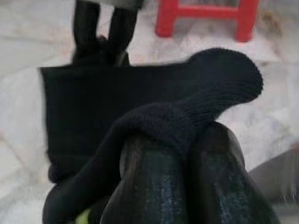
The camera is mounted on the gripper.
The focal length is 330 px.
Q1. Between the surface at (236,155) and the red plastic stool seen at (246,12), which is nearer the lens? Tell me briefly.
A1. The surface at (236,155), it seems.

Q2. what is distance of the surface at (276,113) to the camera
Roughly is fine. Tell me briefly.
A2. Roughly 967 millimetres.

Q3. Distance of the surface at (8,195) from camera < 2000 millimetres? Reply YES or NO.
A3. YES

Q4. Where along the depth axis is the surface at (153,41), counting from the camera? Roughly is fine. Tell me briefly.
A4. Roughly 1167 millimetres from the viewpoint.

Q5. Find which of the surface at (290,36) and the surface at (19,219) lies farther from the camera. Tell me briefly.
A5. The surface at (290,36) is farther.

